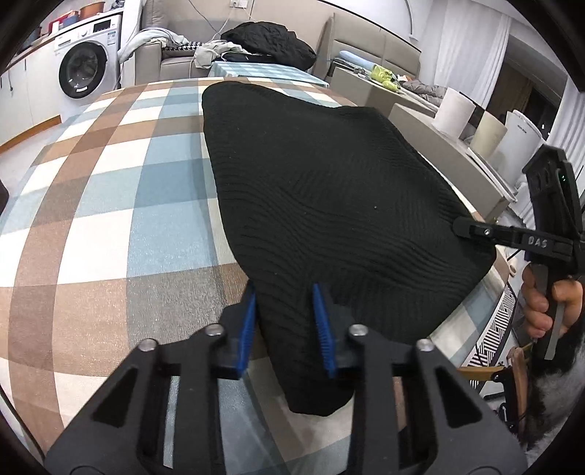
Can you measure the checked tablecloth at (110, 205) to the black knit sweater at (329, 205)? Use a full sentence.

The Euclidean distance from the checked tablecloth at (110, 205) to the black knit sweater at (329, 205) measures 196 mm.

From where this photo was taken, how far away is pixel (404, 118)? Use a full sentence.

The distance between the lens and pixel (404, 118) is 552 mm.

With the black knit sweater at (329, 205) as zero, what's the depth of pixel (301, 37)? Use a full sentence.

The range offset of pixel (301, 37) beyond the black knit sweater at (329, 205) is 2375 mm.

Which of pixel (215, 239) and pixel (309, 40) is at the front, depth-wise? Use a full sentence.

Of pixel (309, 40) and pixel (215, 239), the one nearer the lens is pixel (215, 239).

